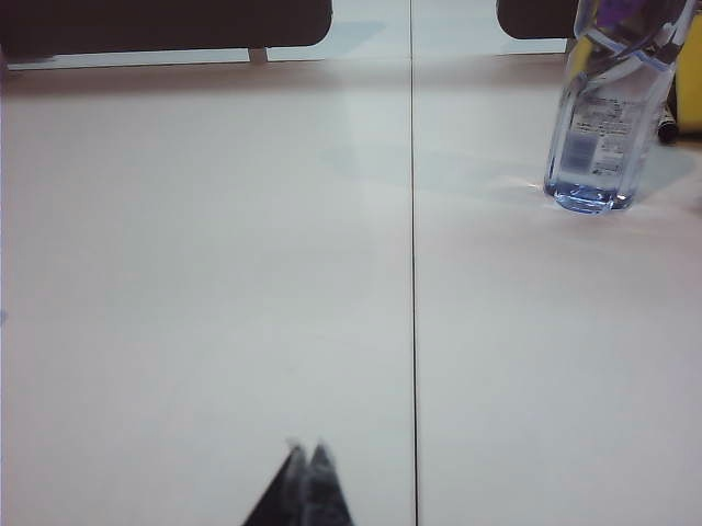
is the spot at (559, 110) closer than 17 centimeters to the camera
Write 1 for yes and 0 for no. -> 0
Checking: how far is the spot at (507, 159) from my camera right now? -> 42.1 centimeters.
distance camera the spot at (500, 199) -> 37.2 centimeters.
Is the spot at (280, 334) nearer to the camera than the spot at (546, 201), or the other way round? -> The spot at (280, 334).
